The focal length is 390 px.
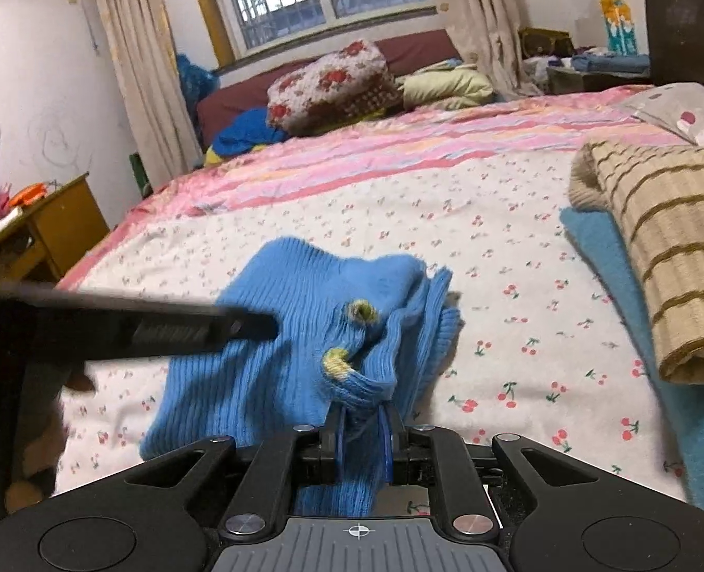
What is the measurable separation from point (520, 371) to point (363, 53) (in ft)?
5.593

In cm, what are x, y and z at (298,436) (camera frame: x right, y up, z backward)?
(-1.3, -3.6, -8.8)

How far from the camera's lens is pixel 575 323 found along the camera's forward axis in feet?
0.839

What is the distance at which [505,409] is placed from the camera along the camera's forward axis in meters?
0.216

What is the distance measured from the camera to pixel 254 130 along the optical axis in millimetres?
1899

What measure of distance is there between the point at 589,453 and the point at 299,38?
97.66 inches

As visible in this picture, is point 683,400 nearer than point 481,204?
Yes

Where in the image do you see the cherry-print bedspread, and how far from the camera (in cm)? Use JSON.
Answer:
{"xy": [516, 291], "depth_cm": 30.8}

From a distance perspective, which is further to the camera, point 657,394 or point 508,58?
point 508,58

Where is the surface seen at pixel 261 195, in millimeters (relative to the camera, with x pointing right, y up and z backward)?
(-183, 184, -759)

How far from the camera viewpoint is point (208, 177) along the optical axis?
1.168 metres

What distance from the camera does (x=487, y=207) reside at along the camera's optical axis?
45.6 centimetres

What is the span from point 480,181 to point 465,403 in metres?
0.398

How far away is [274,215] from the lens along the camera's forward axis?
0.636 metres

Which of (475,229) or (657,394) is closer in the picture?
(657,394)

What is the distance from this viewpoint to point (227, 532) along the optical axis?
0.165ft

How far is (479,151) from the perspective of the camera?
64.0 cm

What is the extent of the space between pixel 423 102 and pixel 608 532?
1.735m
